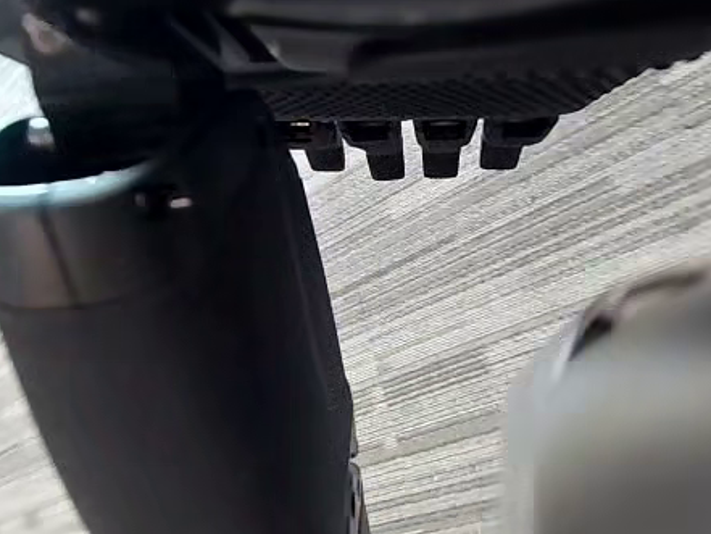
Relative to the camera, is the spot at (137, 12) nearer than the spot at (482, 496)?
yes
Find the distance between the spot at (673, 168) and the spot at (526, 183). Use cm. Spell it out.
seventeen centimetres
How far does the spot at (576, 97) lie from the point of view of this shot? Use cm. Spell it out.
eight centimetres
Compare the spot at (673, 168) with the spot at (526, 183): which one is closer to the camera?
the spot at (673, 168)
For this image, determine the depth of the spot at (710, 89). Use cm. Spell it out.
fifty-four centimetres
